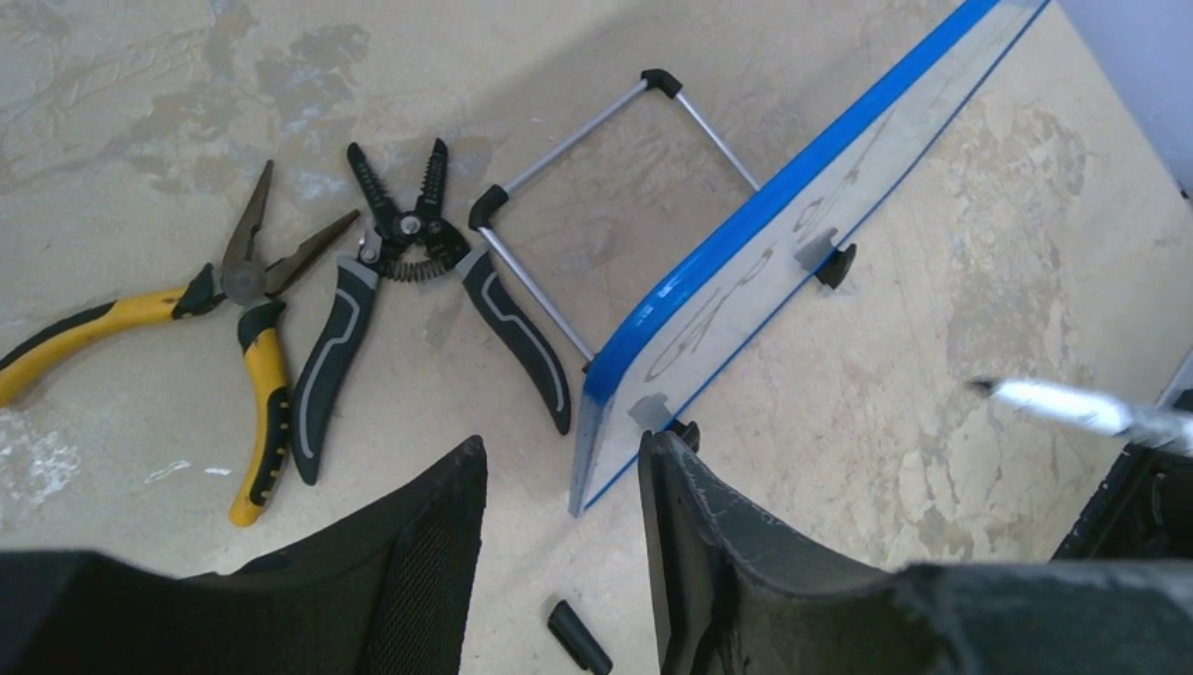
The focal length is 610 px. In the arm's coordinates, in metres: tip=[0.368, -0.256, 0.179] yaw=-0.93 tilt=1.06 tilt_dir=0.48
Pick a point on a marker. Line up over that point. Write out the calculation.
Marker: pixel (1154, 428)
Where the gripper would land: (492, 451)
Error right in the picture ≈ 0.149 m
Error up in the picture ≈ 0.005 m
Picture right, in the arm's axes = (cos(yaw), sin(yaw)) = (cos(-0.93), sin(-0.93)) = (0.598, -0.802)
Picture up, in the arm's axes = (-sin(yaw), cos(yaw)) = (0.802, 0.598)
Move = error right × picture right + error up × picture up = 0.149 × (0.598, -0.802) + 0.005 × (0.802, 0.598) = (0.093, -0.117) m
Goal = tip + move = (0.368, -0.256) + (0.093, -0.117) = (0.461, -0.373) m
Length of the move = √(0.093² + (-0.117)²) = 0.149 m
Lined up to begin with (within 0.02 m)? 0.149 ≥ 0.02, so no
